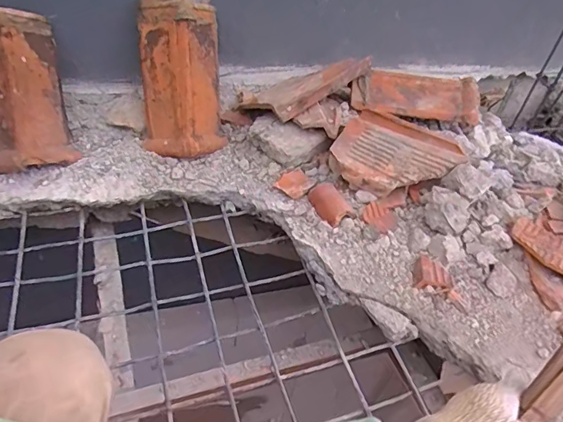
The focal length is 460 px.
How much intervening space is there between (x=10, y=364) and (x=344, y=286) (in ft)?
1.90

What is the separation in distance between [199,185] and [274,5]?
1.484 feet

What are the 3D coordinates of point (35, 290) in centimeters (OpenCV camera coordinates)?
(-44.4, 14.4, 82.5)

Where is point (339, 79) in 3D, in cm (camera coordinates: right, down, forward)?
(13.3, -30.3, 105.3)

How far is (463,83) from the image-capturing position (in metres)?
1.15

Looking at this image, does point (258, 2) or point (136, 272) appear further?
point (258, 2)

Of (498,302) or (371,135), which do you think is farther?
(371,135)

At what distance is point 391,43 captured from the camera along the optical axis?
4.148ft

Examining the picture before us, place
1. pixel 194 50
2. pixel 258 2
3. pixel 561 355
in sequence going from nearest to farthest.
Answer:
1. pixel 561 355
2. pixel 194 50
3. pixel 258 2

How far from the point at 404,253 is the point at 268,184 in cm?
32.3

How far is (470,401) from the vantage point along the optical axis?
35.1 centimetres

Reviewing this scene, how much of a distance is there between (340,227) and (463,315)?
0.902 feet

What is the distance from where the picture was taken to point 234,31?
111.3cm

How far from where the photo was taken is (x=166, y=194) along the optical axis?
101.6 cm

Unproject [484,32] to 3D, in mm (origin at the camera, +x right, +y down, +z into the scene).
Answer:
(581, -512, 1308)

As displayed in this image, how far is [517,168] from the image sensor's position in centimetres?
106.4

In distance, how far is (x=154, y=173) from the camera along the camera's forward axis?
980 millimetres

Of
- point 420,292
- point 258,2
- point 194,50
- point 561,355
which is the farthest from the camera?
point 258,2

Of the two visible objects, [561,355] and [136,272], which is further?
[136,272]

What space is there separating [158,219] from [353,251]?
0.52 meters

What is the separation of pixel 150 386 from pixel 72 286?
24.6 centimetres

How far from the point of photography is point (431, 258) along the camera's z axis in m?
0.87

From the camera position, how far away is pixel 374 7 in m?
1.14
